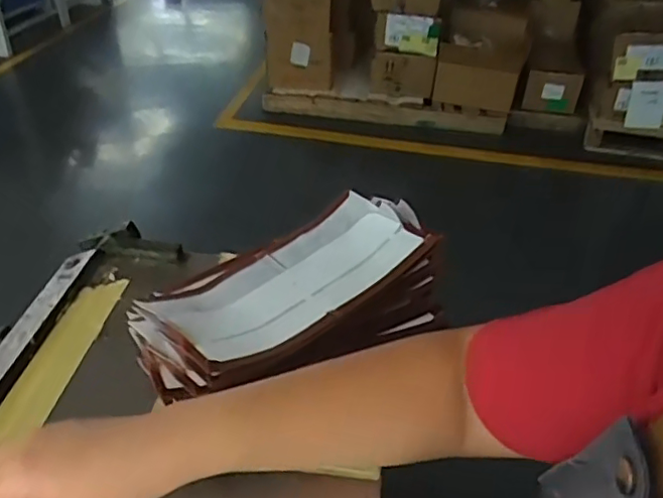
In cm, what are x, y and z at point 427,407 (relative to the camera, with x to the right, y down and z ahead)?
(6.3, 10.4, 39.2)

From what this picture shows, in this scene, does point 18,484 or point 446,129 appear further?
point 446,129

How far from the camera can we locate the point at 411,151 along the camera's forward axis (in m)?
2.723

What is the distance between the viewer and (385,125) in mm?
2693

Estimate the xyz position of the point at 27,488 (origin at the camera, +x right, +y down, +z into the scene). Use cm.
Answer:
(-15.4, 12.1, 30.4)

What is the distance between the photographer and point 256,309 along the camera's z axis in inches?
18.18

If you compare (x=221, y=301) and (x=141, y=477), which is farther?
(x=221, y=301)

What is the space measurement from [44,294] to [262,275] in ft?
0.698

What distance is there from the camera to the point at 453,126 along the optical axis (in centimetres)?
259.5

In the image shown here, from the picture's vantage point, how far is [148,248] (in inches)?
23.23

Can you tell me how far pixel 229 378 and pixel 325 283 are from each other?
0.123m

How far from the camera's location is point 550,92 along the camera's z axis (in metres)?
2.197

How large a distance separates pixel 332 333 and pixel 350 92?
94.87 inches

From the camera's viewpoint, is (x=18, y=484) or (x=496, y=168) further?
(x=496, y=168)

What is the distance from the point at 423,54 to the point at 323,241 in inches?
79.18

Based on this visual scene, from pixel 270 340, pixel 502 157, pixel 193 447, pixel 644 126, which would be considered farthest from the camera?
pixel 502 157

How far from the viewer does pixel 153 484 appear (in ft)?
1.084

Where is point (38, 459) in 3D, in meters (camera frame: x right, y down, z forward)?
(-0.151, 0.108, 0.310)

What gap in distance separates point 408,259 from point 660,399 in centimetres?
26.8

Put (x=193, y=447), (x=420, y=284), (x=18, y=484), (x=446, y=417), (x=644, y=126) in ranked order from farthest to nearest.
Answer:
(x=644, y=126), (x=420, y=284), (x=446, y=417), (x=193, y=447), (x=18, y=484)

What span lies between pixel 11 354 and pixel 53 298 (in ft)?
0.200

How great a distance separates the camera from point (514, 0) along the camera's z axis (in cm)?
195.5

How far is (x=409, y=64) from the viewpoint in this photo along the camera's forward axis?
7.982 ft
